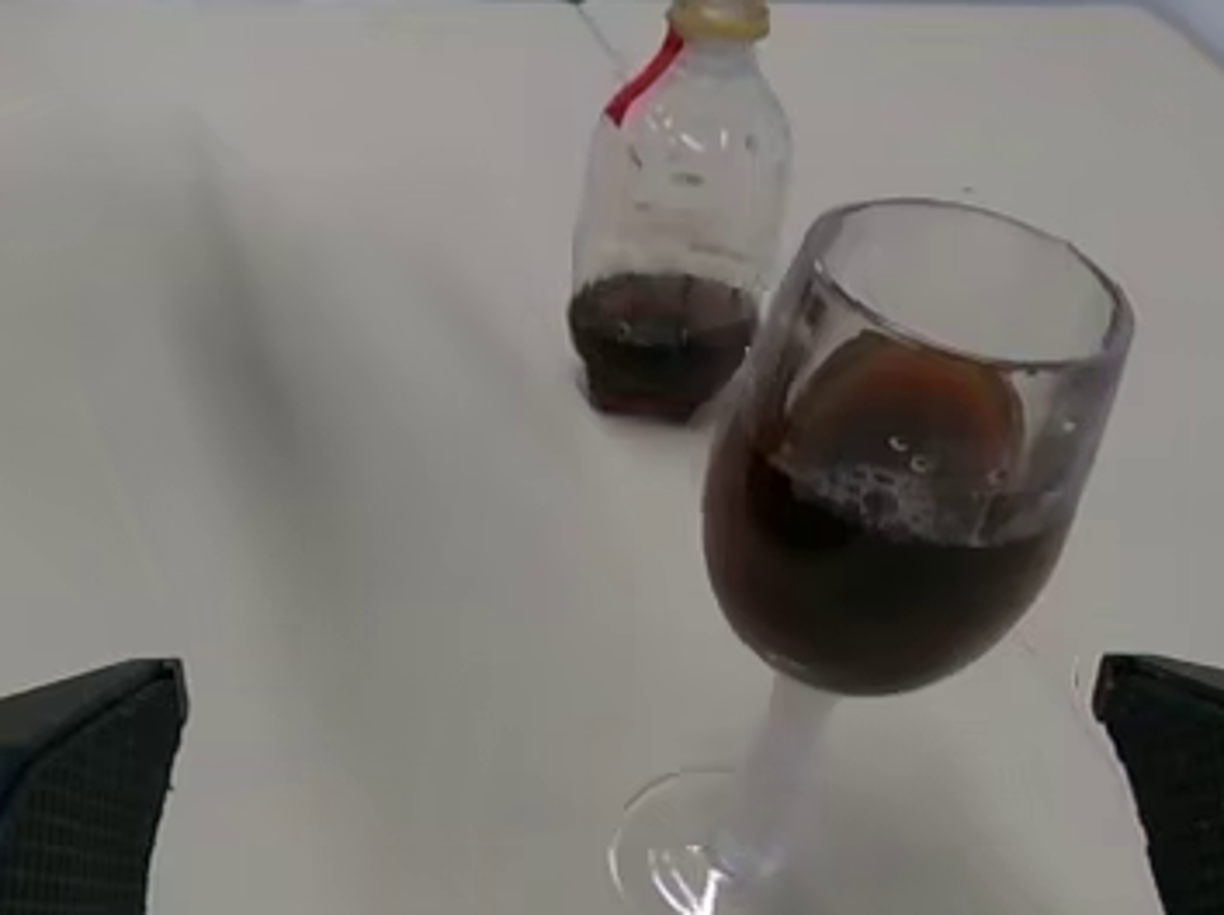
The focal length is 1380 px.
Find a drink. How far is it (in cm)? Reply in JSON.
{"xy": [657, 341], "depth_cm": 47.0}
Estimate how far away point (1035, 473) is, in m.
0.237
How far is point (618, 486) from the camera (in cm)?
46.4
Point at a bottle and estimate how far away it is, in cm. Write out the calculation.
Position in the image: (688, 161)
Edge pixels: (586, 172), (781, 206)
Size in pixels = √((781 - 586)² + (206 - 172)²) = 198 px
Physical size ≈ 6.6 cm
Distance from the camera = focal length · physical size / size in pixels = 1380 · 6.6 / 198 = 46.0 cm
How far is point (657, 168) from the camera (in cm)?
44.2
